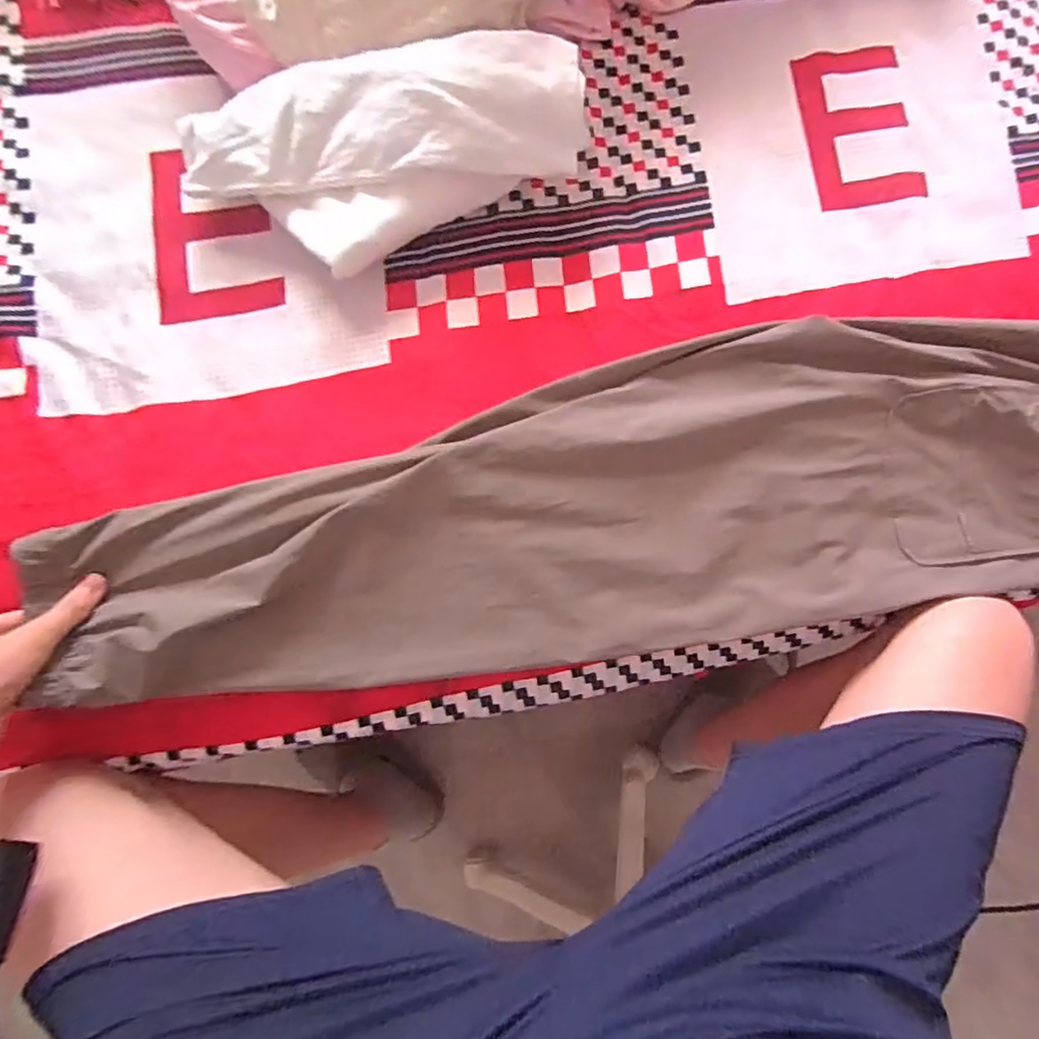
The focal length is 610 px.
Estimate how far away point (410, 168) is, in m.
0.461
